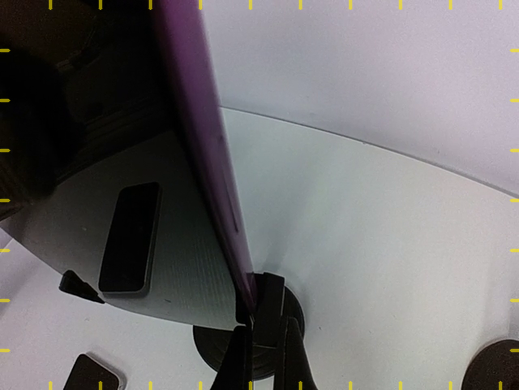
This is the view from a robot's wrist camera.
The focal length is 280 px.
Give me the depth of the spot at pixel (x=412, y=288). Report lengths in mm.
Estimated at 259mm.
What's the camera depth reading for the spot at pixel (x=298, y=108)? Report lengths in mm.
486mm or so.
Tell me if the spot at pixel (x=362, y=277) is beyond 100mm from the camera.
Yes
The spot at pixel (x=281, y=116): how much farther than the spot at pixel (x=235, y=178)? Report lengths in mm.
107mm.
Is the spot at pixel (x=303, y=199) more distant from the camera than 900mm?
No
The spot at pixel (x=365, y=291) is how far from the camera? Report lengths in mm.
Roughly 268mm.
